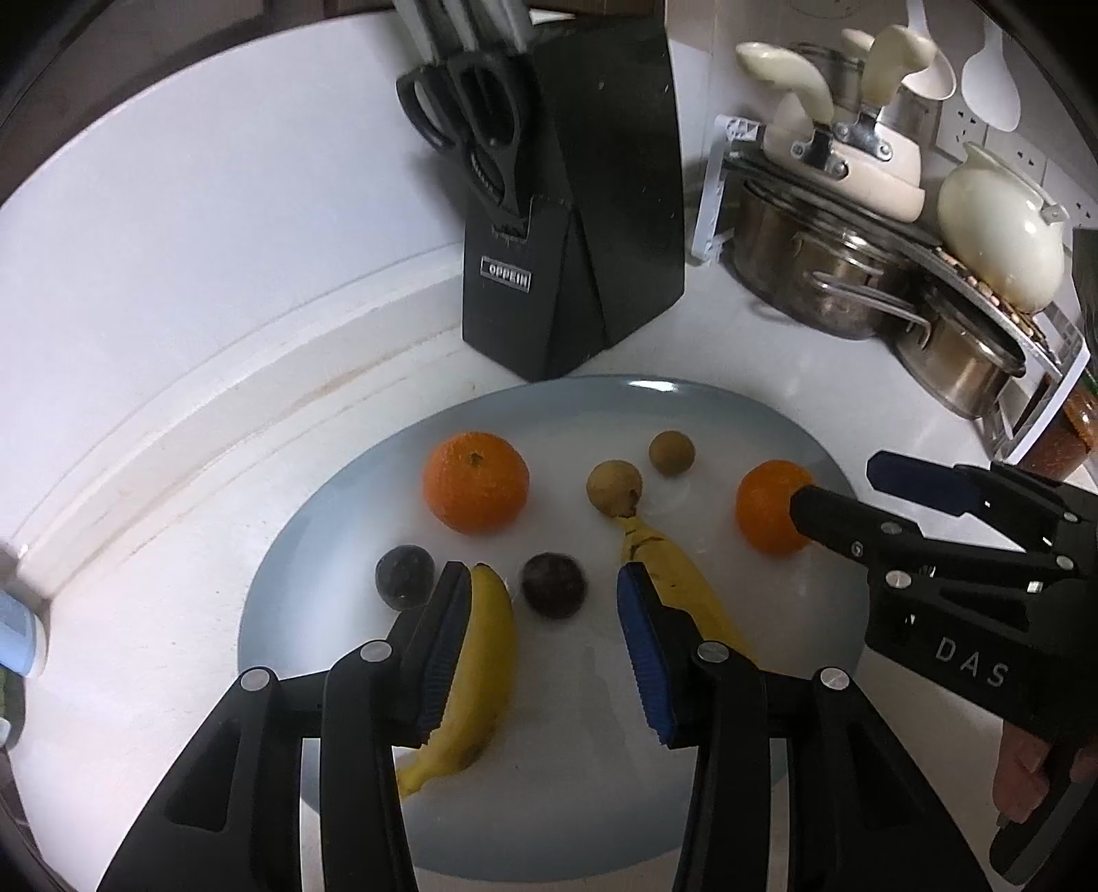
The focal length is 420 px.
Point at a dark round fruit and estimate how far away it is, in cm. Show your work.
Pixel: (552, 584)
Edges: (524, 599), (583, 572)
Apparent span = sqrt((583 - 524)**2 + (599 - 572)**2) = 65 px
Actual span ~ 2.6 cm
Distance from the camera = focal length * actual span / apparent span = 420 * 2.6 / 65 = 16.8 cm
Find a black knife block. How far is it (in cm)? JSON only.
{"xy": [573, 227], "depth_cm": 18.6}
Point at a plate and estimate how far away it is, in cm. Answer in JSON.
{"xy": [768, 426], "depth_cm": 21.7}
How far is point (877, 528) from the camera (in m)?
0.094
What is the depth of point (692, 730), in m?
0.064
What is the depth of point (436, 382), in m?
0.271
